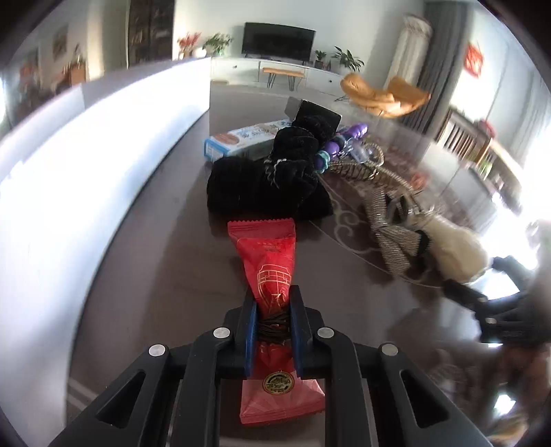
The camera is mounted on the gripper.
(1) For this photo, is pixel (271,60) or pixel (218,351) closer to the camera?
Solution: pixel (218,351)
(2) Tell me the distance from the camera to pixel (103,279). (Unit: millimetres) Digits only.
Solution: 128
(3) When you look at this picture and think about how far things are from the camera, which would you say is nearer, pixel (104,333) or pixel (239,353)?
Solution: pixel (239,353)
(4) Estimate how far from the lens pixel (327,160) is. (Unit: millimetres) Digits only.
Solution: 206
(5) How far away does pixel (204,325) sit from the point where this was shot? (Unit: millimetres) Digits only.
Solution: 124
